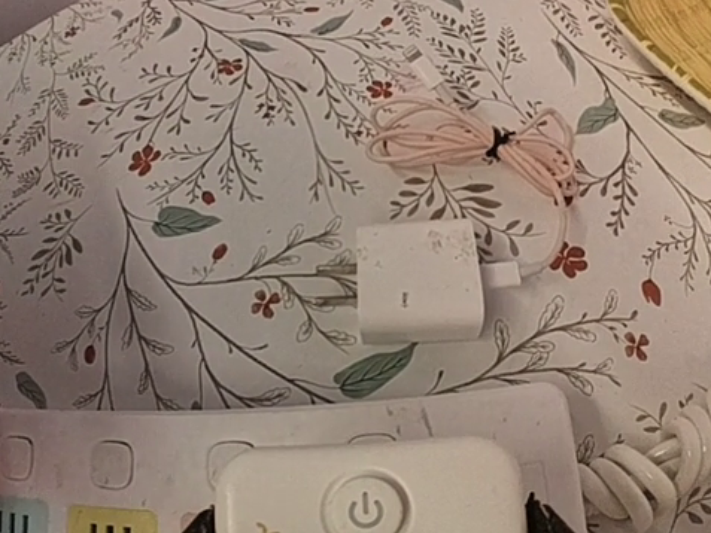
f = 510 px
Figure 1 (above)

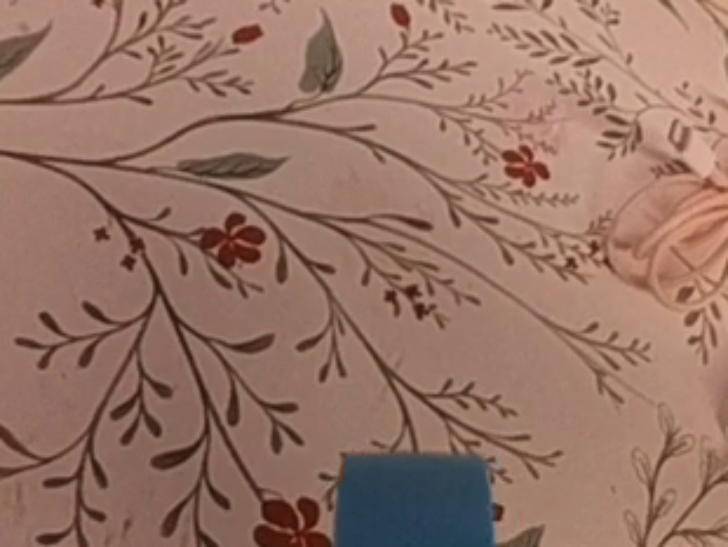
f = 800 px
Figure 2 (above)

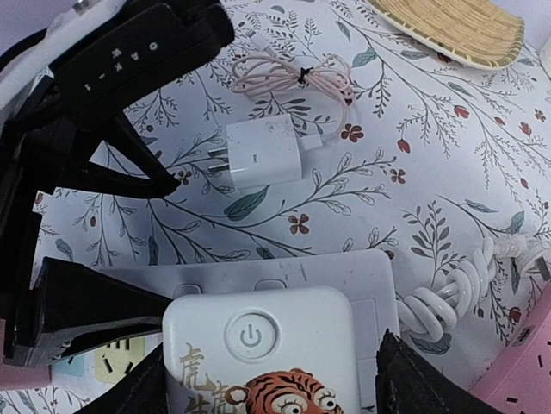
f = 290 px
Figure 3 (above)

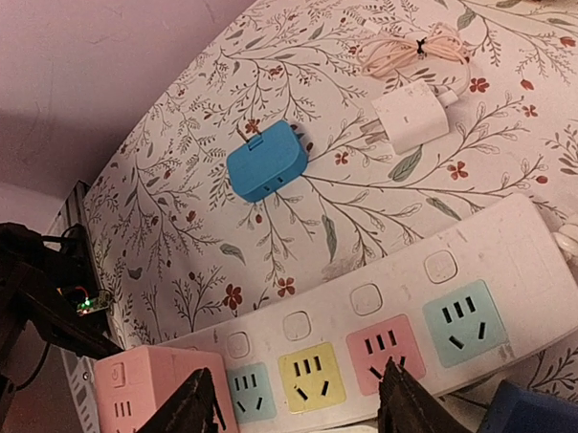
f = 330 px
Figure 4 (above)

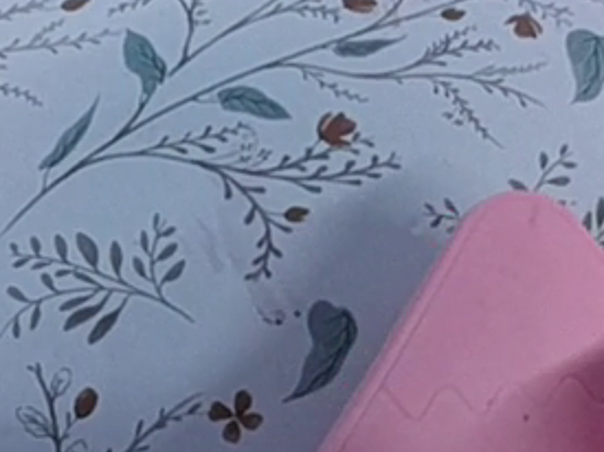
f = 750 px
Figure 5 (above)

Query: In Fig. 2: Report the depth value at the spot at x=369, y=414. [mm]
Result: Approximately 196 mm
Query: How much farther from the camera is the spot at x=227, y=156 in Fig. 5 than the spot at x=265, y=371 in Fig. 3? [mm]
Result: 145 mm
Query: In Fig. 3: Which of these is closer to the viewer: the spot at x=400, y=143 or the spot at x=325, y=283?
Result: The spot at x=325, y=283
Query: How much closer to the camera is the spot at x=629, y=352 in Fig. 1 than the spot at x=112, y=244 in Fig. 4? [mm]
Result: 179 mm
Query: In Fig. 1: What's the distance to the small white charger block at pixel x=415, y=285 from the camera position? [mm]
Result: Approximately 167 mm
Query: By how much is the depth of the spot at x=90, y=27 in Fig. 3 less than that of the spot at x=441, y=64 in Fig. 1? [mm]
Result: 209 mm
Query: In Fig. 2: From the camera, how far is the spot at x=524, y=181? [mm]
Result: Approximately 234 mm
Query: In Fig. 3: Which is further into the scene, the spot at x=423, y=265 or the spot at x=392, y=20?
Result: The spot at x=392, y=20
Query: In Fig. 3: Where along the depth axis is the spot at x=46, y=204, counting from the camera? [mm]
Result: Approximately 202 mm
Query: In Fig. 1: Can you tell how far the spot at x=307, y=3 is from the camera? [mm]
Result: Approximately 297 mm
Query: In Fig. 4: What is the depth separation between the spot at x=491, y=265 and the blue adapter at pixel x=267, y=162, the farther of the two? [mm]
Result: Approximately 120 mm
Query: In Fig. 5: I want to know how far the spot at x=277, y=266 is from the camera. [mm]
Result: Approximately 197 mm
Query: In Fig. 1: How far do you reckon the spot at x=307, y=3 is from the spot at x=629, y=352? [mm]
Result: Approximately 273 mm
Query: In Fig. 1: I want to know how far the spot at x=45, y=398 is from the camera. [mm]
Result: Approximately 184 mm
